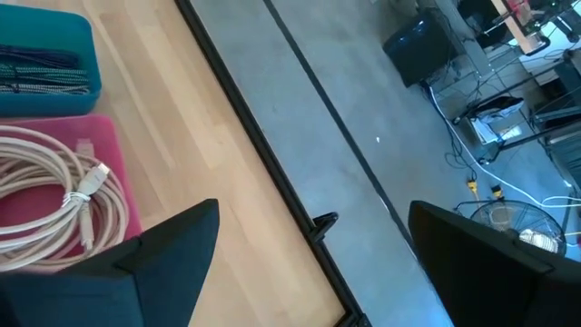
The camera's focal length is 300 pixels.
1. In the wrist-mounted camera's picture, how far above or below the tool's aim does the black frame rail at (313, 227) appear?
Down by 10 inches
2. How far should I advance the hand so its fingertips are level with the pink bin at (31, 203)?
About 8 inches
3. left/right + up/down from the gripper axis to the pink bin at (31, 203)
Left by 12 inches, down by 4 inches
